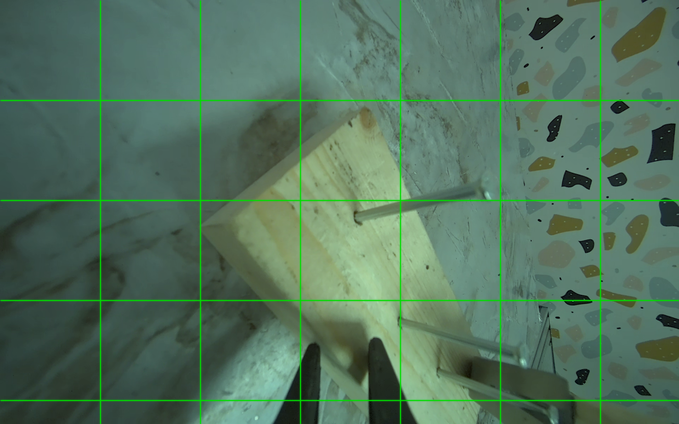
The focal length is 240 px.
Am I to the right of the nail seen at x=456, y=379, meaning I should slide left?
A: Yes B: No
B
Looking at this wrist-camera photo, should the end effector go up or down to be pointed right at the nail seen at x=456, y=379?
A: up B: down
B
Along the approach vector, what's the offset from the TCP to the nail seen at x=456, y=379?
0.019 m.
